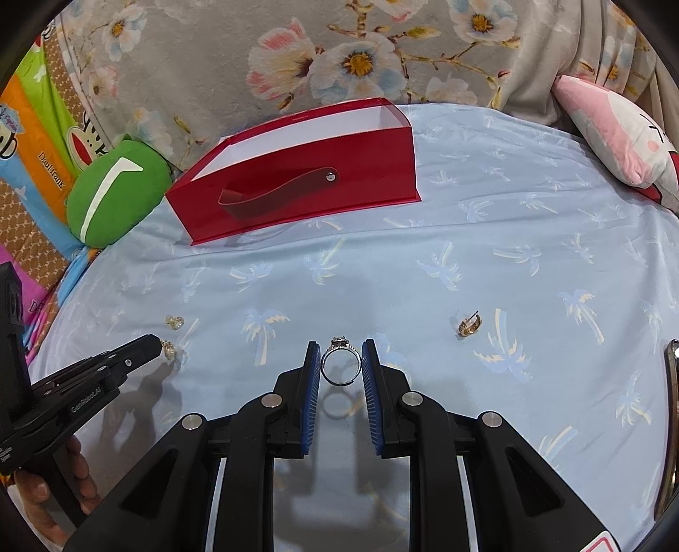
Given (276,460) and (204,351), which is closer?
(276,460)

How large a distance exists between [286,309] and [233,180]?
17.6 cm

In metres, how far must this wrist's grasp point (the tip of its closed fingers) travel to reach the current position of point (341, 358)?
0.04

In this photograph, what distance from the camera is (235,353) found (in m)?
0.19

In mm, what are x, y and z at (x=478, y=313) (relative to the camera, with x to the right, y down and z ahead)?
(99, 20, 172)

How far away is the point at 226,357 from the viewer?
0.19m

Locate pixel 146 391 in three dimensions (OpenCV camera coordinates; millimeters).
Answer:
(-182, 99, 180)

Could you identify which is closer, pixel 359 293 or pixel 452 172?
pixel 359 293

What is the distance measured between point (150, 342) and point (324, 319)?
144 millimetres

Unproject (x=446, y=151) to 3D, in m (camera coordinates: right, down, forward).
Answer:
(0.177, -0.226, 0.378)

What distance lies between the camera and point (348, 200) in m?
0.30

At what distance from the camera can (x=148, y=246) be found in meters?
0.40

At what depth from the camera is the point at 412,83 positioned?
18.14 inches

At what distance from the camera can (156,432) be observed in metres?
0.15

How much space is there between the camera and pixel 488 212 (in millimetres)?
249

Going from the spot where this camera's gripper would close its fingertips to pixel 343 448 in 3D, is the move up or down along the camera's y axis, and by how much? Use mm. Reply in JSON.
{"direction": "down", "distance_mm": 57}

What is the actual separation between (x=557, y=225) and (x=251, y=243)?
360 millimetres

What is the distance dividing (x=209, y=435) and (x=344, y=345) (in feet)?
0.28

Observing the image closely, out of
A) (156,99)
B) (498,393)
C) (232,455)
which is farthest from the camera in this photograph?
(156,99)

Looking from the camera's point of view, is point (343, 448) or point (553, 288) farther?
point (553, 288)

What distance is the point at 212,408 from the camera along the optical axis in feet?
0.53

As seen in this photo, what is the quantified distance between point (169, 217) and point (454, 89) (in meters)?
0.71

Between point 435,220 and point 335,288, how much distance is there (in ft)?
0.43

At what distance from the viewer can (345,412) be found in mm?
146

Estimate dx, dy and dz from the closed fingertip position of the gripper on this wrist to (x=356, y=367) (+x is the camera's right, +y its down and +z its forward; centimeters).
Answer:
(0.9, 1.7, 3.6)

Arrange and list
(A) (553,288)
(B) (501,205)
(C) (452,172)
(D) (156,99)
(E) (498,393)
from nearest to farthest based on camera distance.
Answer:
(E) (498,393), (A) (553,288), (B) (501,205), (C) (452,172), (D) (156,99)

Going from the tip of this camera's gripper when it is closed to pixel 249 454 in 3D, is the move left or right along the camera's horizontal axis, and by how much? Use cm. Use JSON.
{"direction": "left", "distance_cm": 2.4}
